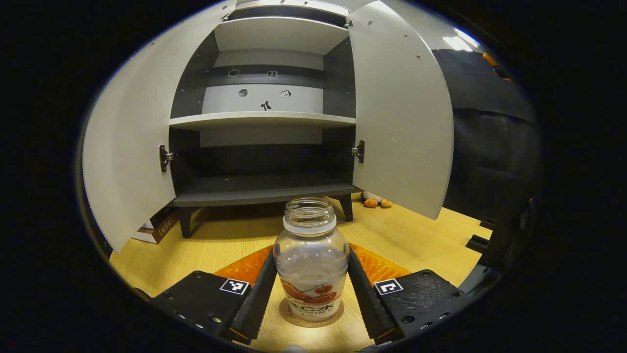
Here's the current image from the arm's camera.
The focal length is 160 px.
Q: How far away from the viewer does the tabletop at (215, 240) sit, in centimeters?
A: Approx. 29.6 cm
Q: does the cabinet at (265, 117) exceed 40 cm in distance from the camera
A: No
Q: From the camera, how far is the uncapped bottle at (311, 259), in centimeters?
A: Approx. 9.5 cm
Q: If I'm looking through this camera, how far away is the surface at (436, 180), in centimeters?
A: Approx. 18.8 cm
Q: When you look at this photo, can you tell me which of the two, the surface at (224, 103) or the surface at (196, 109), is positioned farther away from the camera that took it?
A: The surface at (224, 103)
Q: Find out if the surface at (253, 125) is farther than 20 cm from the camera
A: Yes
